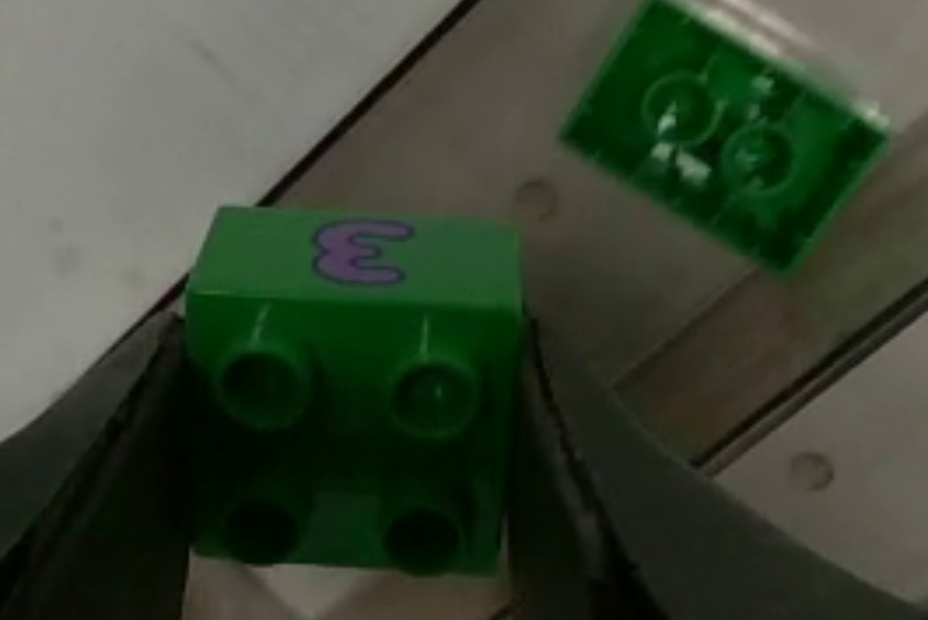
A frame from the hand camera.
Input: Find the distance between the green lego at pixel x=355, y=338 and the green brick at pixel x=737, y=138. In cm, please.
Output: ~12.8 centimetres
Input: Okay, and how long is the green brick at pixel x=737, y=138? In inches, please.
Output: That's around 1.8 inches.
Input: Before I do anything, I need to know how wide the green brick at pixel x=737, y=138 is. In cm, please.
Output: I'd say 3.0 centimetres.
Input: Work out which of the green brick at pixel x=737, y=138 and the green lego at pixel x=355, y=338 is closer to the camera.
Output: Pretty sure it's the green lego.
